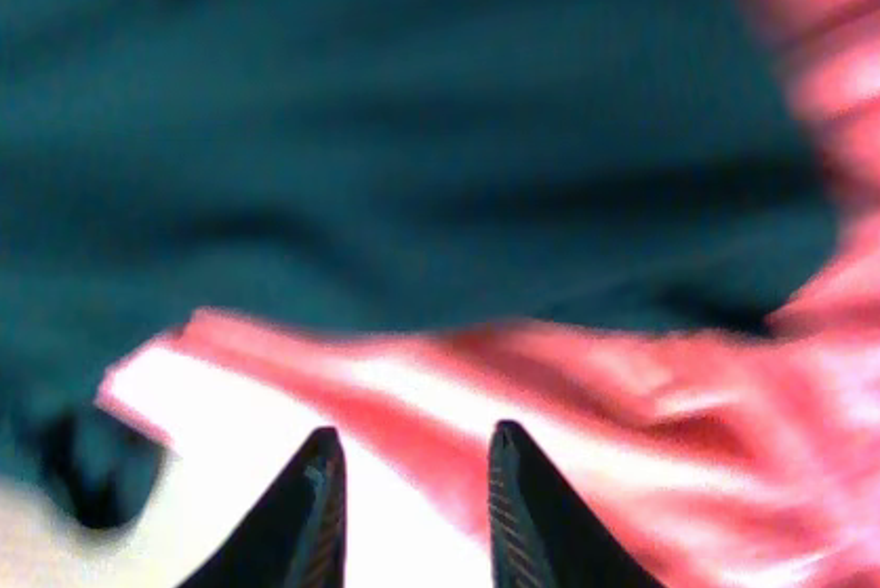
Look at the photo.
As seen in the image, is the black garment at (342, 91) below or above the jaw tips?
Above
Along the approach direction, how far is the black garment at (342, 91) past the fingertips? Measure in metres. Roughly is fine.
0.16 metres
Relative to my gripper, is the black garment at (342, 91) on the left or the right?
Left
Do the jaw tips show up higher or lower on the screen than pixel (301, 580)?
Higher
